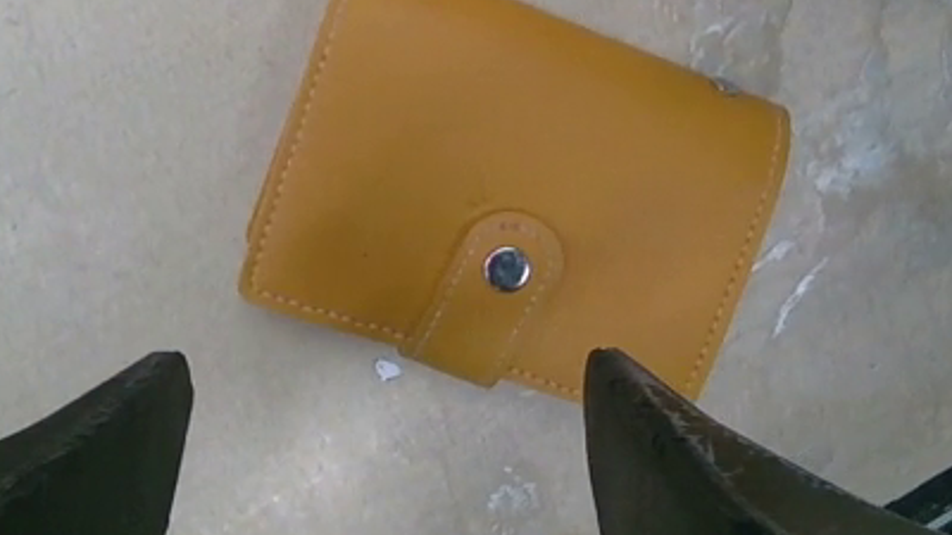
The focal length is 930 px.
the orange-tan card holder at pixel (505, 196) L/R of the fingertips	Right.
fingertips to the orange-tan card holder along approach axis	5.3 centimeters.
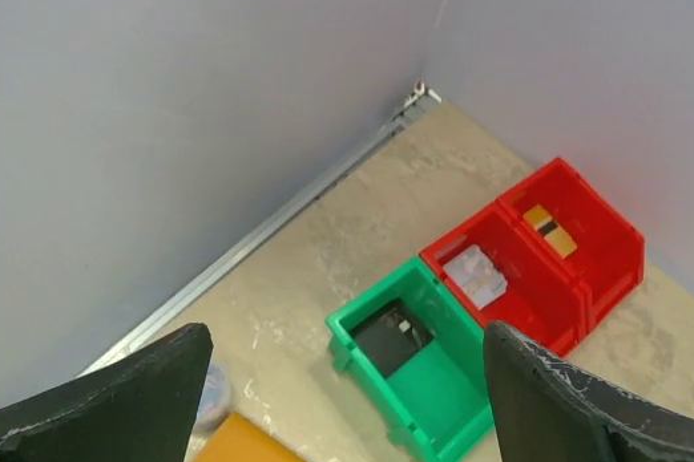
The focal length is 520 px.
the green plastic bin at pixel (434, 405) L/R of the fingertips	Right.
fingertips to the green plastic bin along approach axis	15.9 centimeters.
